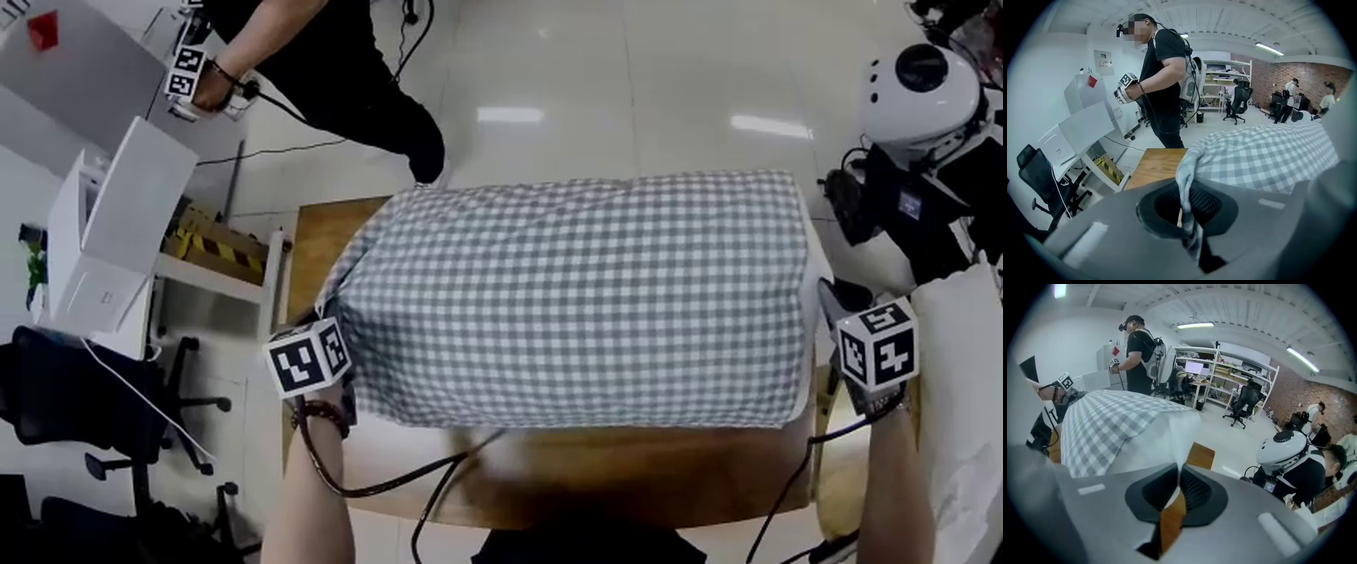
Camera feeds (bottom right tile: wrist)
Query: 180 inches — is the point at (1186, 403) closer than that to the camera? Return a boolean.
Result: True
